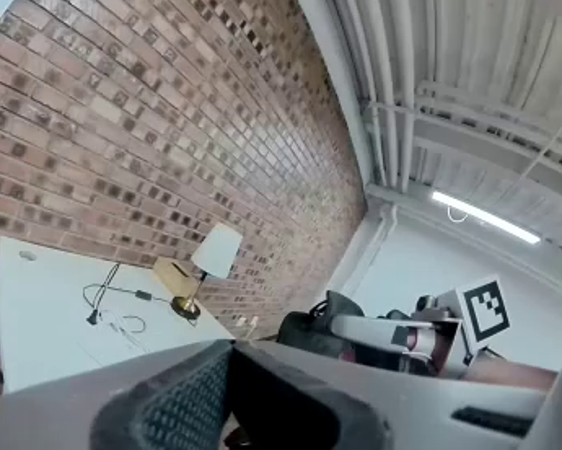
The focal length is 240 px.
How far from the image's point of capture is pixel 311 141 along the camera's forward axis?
180.6 cm

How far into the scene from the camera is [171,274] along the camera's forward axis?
3.314ft

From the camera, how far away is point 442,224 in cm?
314.2

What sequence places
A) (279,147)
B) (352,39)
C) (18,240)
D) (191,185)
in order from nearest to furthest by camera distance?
(18,240), (191,185), (279,147), (352,39)

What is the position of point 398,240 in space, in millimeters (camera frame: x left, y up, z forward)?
(-1813, -236, 3750)

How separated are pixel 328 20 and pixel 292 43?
46.4 cm

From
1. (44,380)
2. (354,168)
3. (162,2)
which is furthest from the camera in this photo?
(354,168)

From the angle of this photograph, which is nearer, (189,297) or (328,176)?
(189,297)

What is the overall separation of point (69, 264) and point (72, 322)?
0.300 m

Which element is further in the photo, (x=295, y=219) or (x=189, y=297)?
(x=295, y=219)

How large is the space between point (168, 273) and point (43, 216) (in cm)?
57.7

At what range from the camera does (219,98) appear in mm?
993

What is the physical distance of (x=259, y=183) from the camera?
4.903 ft

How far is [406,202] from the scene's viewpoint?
3349 millimetres

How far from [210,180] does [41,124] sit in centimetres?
76.8

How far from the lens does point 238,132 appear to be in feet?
3.864

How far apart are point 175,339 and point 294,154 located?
54.12 inches

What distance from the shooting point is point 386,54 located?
1.368 m

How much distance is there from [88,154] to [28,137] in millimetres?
205

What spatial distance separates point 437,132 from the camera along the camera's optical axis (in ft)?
7.169

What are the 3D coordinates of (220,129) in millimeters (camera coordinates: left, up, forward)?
(270, 448, 1076)

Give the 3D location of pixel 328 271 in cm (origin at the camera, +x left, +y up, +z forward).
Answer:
(-75.0, -72.4, 388.1)

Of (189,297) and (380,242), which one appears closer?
(189,297)
